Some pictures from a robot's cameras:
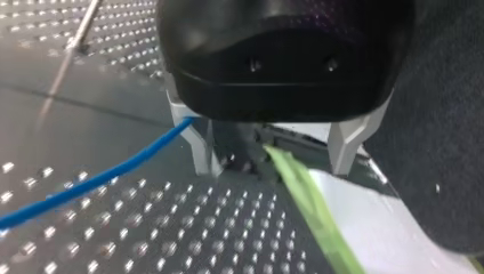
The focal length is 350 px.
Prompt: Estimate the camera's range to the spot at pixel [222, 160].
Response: 0.316 m.

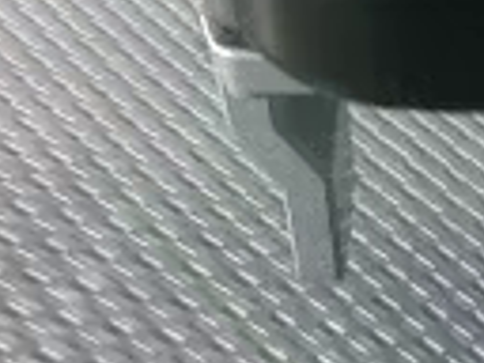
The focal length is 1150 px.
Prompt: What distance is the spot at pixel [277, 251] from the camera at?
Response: 0.501 m.

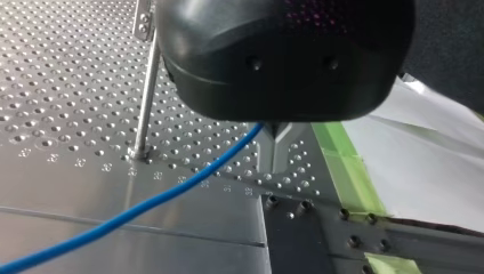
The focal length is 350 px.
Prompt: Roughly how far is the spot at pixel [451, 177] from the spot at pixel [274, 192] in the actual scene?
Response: 0.281 m.

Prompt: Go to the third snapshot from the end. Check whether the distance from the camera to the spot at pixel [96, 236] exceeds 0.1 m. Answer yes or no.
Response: Yes.

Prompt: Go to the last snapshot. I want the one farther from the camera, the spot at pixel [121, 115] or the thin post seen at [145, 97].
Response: The spot at pixel [121, 115].

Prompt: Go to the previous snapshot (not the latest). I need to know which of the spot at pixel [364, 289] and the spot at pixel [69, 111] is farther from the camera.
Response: The spot at pixel [69, 111].

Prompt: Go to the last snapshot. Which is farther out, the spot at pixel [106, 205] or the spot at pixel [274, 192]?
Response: The spot at pixel [274, 192].

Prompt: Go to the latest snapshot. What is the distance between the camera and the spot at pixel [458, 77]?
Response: 0.731 m.

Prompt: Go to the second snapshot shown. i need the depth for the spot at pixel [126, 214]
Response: 0.520 m.

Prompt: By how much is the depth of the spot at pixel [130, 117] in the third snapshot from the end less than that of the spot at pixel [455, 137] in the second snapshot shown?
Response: 0.293 m.

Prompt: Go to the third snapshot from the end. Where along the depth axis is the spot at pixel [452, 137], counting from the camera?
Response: 0.546 m.

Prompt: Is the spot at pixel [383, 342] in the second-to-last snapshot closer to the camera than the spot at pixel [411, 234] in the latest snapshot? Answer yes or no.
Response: No.

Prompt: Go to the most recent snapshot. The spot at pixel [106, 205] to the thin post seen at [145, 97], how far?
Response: 0.085 m.

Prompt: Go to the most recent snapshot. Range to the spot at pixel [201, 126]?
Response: 0.362 m.

